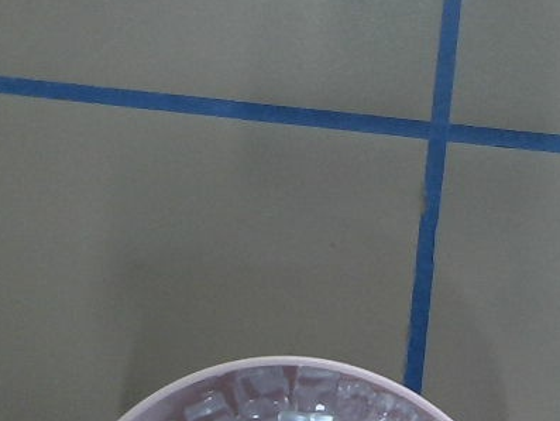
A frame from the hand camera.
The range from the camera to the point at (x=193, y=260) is 0.367 m.
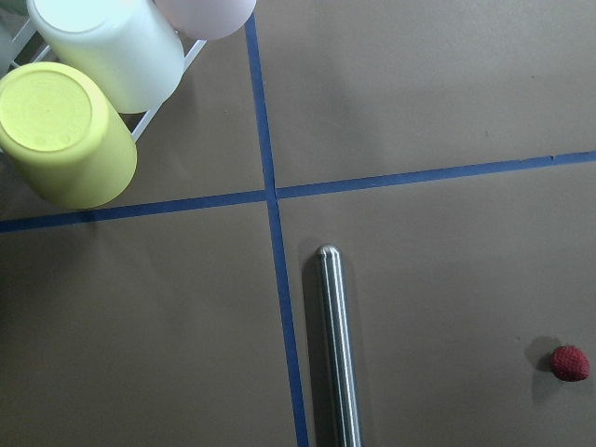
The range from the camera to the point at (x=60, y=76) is 0.222 m.
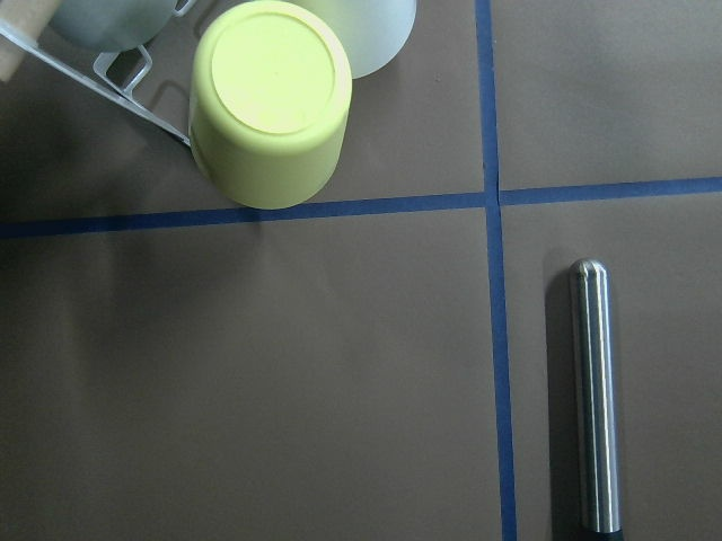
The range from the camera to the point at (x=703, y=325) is 0.344 m.
